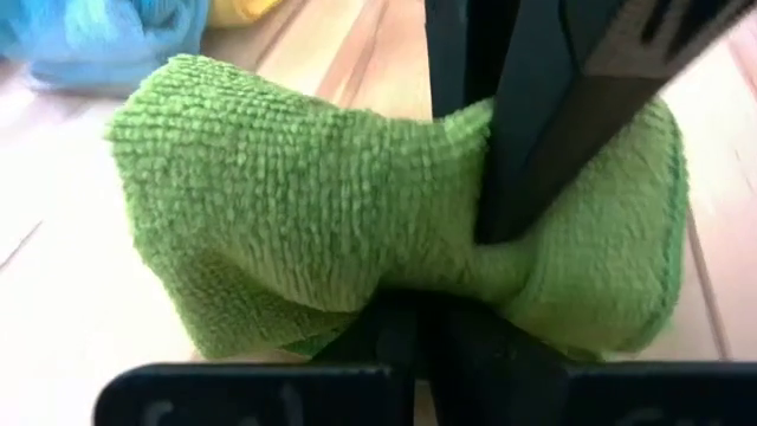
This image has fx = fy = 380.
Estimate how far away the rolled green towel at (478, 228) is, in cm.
7.0
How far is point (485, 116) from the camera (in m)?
0.06
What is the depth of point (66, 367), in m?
0.12
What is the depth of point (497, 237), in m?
0.07
